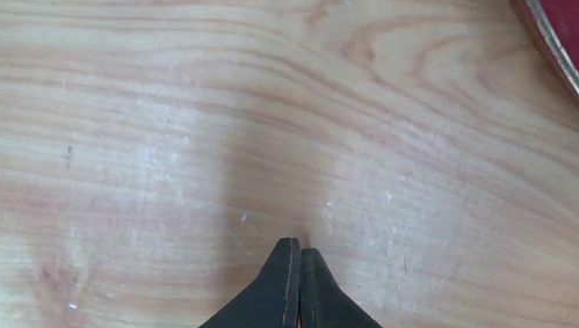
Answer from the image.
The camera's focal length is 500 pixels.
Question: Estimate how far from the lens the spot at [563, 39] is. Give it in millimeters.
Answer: 138 mm.

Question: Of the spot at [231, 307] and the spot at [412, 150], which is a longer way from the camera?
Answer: The spot at [412, 150].

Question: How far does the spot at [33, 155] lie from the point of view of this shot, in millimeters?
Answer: 141 mm.

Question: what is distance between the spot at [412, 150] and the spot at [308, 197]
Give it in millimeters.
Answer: 33 mm.

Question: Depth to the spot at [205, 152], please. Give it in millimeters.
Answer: 143 mm.

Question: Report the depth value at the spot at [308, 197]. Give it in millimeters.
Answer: 147 mm.

